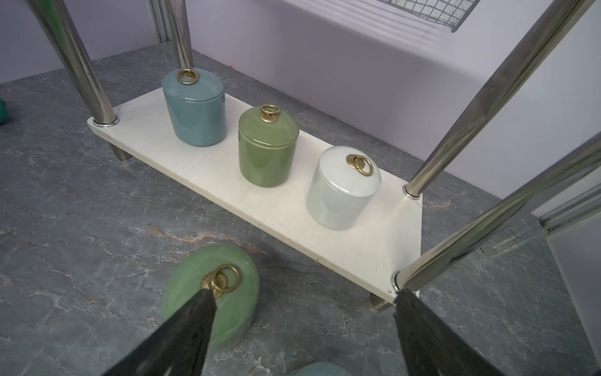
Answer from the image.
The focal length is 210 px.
the light green canister near (234, 293) horizontal offset from tool tip - 2.4 inches left
forward gap from the gripper tips along the tool axis to the light green canister near (234, 293) - 2.4 inches
